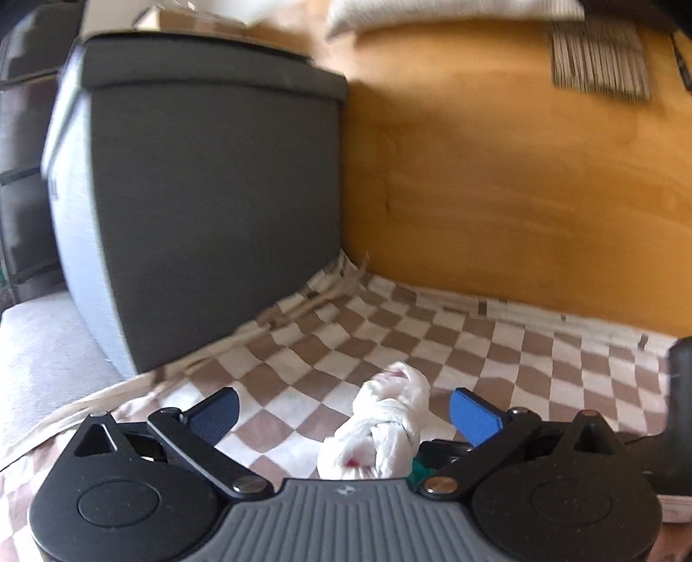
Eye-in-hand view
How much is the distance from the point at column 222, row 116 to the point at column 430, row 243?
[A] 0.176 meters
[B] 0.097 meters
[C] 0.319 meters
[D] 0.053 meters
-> [C]
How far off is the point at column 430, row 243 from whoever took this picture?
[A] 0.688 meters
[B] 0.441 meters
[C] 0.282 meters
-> [B]
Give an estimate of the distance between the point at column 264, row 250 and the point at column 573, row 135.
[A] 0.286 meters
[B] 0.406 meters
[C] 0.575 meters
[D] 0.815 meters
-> [B]
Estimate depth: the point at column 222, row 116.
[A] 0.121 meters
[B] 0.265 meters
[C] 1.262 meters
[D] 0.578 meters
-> [B]
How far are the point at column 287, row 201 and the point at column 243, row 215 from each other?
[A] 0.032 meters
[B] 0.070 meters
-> [B]
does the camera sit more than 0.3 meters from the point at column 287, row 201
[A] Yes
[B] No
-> [A]
